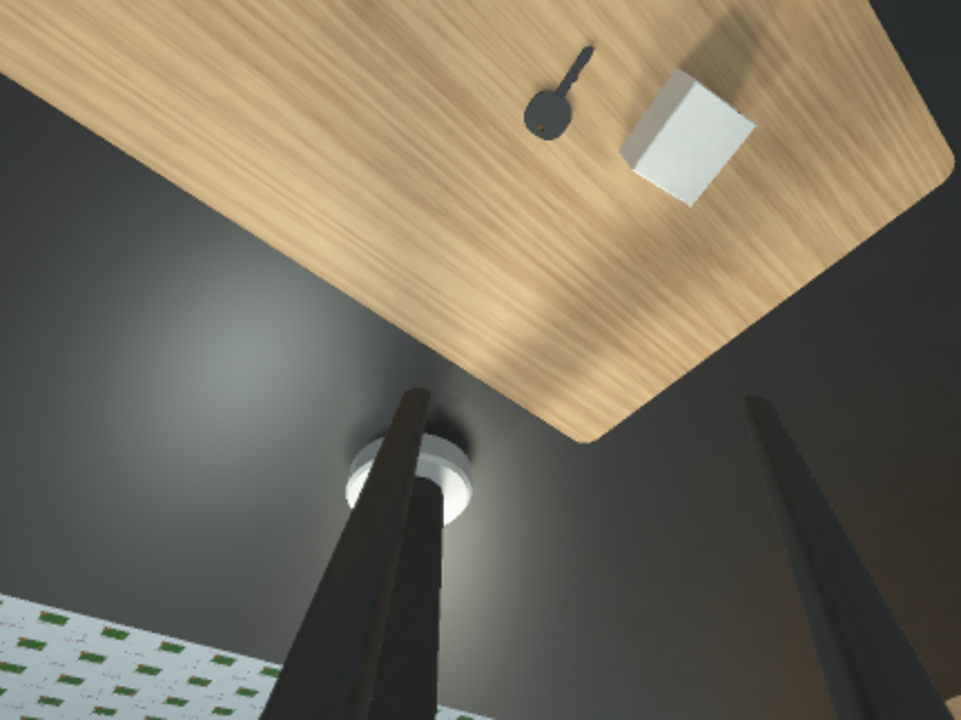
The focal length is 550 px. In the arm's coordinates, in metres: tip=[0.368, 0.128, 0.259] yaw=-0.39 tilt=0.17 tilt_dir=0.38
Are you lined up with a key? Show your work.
Key: pixel (554, 103)
Spot straight below the gripper: (514, 120)
Error right in the picture ≈ 0.020 m
Error up in the picture ≈ 0.009 m
Picture right, in the arm's axes = (cos(yaw), sin(yaw)) = (cos(-0.39), sin(-0.39)) = (0.925, -0.380)
Picture up, in the arm's axes = (-sin(yaw), cos(yaw)) = (0.380, 0.925)
Move = error right × picture right + error up × picture up = 0.020 × (0.925, -0.380) + 0.009 × (0.380, 0.925) = (0.022, 0.001) m
New position = tip + move = (0.368, 0.128) + (0.022, 0.001) = (0.390, 0.129) m
Length of the move = √(0.022² + 0.001²) = 0.022 m
Lined up (within 0.02 m)? 0.022 ≥ 0.02, so no
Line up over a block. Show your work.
Block: pixel (685, 137)
Spot straight below the gripper: (514, 120)
Error right in the picture ≈ 0.080 m
Error up in the picture ≈ -0.001 m
Picture right, in the arm's axes = (cos(yaw), sin(yaw)) = (cos(-0.39), sin(-0.39)) = (0.925, -0.380)
Picture up, in the arm's axes = (-sin(yaw), cos(yaw)) = (0.380, 0.925)
Move = error right × picture right + error up × picture up = 0.080 × (0.925, -0.380) + (-0.001) × (0.380, 0.925) = (0.074, -0.031) m
New position = tip + move = (0.368, 0.128) + (0.074, -0.031) = (0.442, 0.097) m
Length of the move = √(0.074² + (-0.031)²) = 0.080 m
Lined up before moving (within 0.02 m)? 0.080 ≥ 0.02, so no
